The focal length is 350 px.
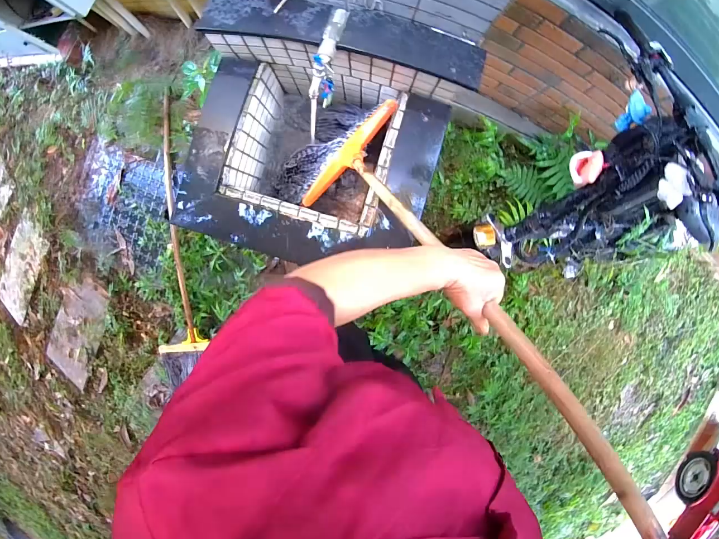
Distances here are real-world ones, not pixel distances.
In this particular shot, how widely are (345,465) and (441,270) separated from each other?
283 millimetres

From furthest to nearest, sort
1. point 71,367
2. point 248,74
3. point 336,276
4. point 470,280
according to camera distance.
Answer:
point 71,367 → point 248,74 → point 470,280 → point 336,276

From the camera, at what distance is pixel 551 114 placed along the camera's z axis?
0.91 meters

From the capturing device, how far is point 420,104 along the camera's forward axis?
779 mm

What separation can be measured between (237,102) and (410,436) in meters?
0.84

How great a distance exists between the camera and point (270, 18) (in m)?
0.58

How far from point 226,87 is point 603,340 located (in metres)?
1.83

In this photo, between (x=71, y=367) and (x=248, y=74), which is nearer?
(x=248, y=74)

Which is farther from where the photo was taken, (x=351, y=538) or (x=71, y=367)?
(x=71, y=367)

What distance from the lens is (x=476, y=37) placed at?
1.958 ft

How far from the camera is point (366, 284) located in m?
0.36

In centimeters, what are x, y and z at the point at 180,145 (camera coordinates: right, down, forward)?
(-70.2, -49.8, 116.6)

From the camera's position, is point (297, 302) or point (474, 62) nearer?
point (297, 302)

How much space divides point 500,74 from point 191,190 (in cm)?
92.2

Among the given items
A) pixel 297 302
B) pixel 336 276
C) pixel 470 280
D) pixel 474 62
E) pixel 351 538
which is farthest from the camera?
pixel 474 62

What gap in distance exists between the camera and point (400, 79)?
713 mm

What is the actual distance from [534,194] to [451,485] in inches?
45.58

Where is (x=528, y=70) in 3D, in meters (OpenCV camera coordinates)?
(0.470, -0.542, 0.744)

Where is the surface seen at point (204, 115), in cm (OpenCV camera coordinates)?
(-40.2, -41.1, 77.6)

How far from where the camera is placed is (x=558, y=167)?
1.04 metres

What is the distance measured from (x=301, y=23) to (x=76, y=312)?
1.58 metres

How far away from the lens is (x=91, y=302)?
48.19 inches

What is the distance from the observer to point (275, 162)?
1071mm
